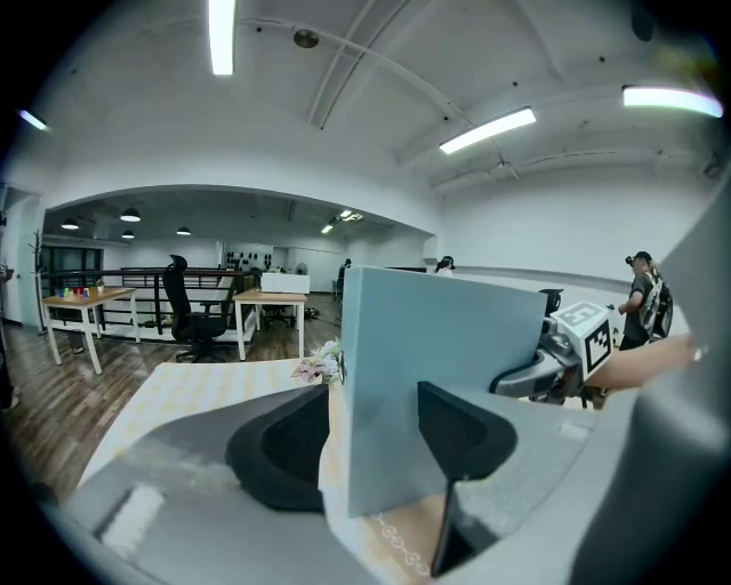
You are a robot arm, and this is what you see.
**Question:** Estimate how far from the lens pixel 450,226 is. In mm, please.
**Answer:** 3217 millimeters

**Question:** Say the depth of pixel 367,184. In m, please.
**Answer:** 2.540 meters

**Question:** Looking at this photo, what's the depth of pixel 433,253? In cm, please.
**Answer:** 350.5 centimeters

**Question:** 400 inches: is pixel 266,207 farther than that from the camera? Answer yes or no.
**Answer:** no

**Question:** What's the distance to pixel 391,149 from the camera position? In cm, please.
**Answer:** 251.5 centimeters

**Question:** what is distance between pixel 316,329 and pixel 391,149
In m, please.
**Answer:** 3.555 meters

